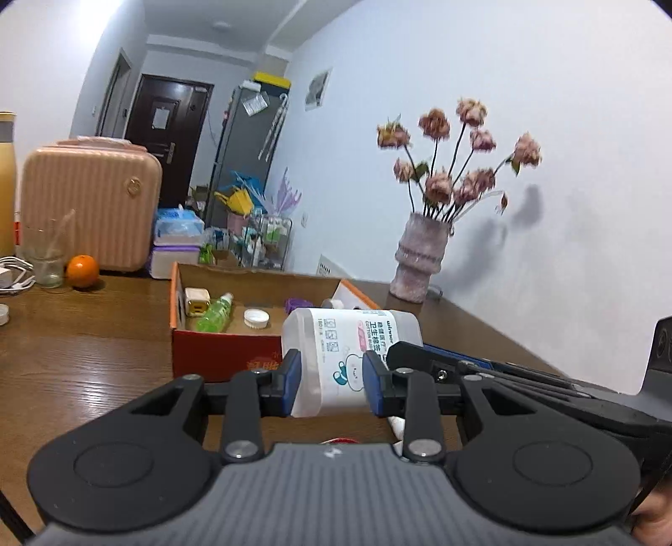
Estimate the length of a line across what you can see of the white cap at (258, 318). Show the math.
True size ~ 4.2 cm
Opposite edges: (243, 318), (269, 318)
Size in the image = 269 - 243 = 26 px
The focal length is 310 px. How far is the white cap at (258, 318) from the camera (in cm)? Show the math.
Distance = focal length * true size / size in the image = 310 * 4.2 / 26 = 50.1 cm
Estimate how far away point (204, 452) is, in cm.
5.5
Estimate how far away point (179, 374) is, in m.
0.313
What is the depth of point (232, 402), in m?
0.081
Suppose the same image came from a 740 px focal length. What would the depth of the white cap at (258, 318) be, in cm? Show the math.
Distance = focal length * true size / size in the image = 740 * 4.2 / 26 = 119.5 cm
